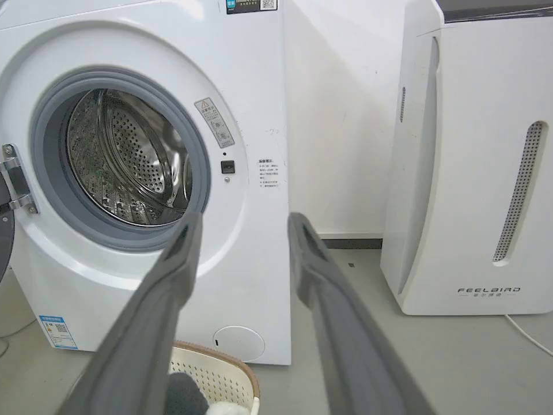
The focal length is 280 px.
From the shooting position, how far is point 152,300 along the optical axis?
0.244 ft

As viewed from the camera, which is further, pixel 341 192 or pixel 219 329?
pixel 341 192

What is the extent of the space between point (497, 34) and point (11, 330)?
53.45 inches

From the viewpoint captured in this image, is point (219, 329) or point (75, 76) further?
point (219, 329)

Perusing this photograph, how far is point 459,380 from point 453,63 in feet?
2.065

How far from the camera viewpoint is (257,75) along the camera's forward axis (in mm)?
392

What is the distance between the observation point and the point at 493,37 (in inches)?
19.84

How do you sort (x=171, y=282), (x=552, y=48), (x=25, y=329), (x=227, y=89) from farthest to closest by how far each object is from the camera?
(x=25, y=329) → (x=552, y=48) → (x=227, y=89) → (x=171, y=282)

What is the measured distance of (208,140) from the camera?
44.8cm

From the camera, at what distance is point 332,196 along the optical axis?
1.007m

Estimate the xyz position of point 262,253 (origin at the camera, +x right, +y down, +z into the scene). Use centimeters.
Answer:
(-2.4, 8.2, 51.1)

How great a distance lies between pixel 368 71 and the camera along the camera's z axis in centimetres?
85.4

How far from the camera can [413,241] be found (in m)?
0.726

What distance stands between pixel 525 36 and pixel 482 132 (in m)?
0.166

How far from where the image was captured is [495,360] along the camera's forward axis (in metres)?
0.668

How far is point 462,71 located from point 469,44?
4.4 centimetres

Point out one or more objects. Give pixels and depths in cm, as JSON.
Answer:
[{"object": "white appliance", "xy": [500, 173], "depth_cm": 59.3}]

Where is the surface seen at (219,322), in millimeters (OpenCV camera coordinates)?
(-118, 240, 584)
